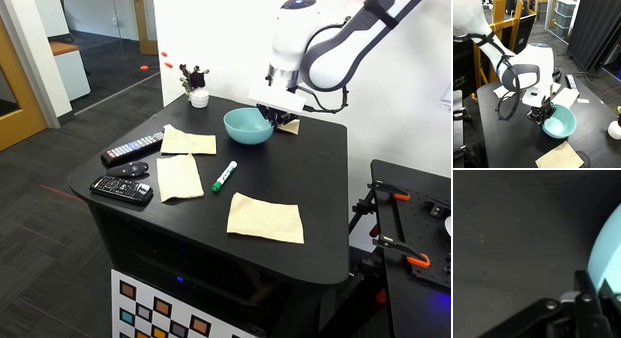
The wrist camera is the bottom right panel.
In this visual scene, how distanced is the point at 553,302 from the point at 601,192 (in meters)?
0.105

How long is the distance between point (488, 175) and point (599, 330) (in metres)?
0.133

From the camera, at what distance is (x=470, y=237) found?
0.674ft

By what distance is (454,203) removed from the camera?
190mm

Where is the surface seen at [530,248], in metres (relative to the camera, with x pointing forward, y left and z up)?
(0.213, 0.005, 0.005)

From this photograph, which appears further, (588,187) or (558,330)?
(588,187)

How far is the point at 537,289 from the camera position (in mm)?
237

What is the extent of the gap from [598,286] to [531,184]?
0.294 feet

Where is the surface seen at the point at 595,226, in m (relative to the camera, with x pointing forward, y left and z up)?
(0.204, -0.047, 0.022)

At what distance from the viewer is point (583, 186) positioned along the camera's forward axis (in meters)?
0.187

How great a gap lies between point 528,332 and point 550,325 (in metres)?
0.017

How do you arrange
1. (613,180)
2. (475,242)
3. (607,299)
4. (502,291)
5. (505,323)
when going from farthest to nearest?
(502,291) > (475,242) > (613,180) > (607,299) > (505,323)

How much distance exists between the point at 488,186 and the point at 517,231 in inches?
1.61

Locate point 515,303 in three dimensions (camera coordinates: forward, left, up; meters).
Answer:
(0.245, 0.020, -0.047)

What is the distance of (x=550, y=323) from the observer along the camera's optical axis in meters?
0.115

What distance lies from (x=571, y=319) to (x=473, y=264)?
0.406ft

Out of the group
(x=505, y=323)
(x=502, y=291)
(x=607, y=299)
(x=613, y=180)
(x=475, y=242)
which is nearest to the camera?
(x=505, y=323)

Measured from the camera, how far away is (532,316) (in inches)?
4.34

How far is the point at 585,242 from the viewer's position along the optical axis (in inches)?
8.35

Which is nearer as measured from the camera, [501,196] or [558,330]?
[558,330]

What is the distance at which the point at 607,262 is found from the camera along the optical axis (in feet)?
0.444

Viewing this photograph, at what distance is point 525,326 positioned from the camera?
0.103 m
